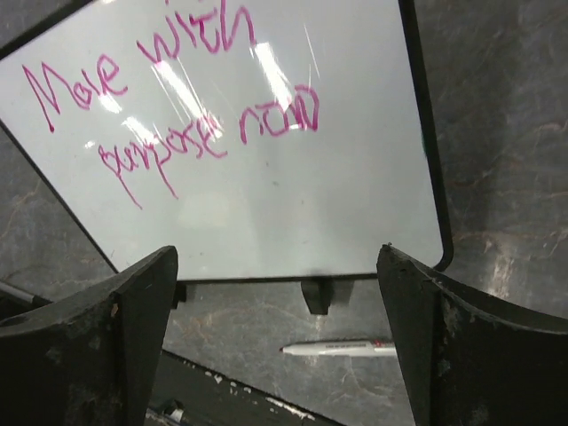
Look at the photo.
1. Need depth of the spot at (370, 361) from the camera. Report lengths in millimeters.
Around 255mm.
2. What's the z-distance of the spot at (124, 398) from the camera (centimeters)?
9.8cm from the camera.
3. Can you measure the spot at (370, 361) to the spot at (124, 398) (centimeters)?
My estimate is 20.0cm.
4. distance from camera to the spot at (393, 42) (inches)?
It's 5.8in away.
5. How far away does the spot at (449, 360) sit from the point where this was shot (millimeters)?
Roughly 89mm.
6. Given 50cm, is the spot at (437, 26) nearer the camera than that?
Yes
